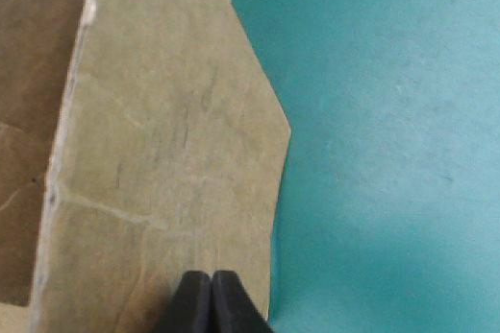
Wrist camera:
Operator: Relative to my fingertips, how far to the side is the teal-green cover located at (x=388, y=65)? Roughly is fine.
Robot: About 9 centimeters right.
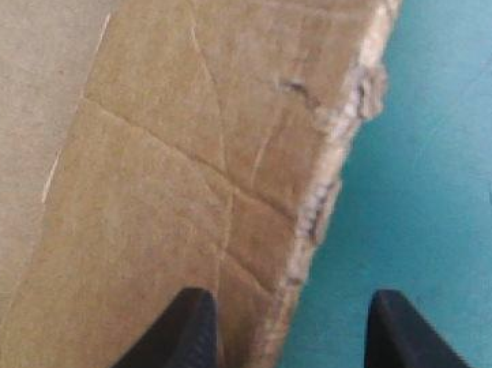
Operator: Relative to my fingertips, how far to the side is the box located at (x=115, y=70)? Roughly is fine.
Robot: About 5 centimeters left.
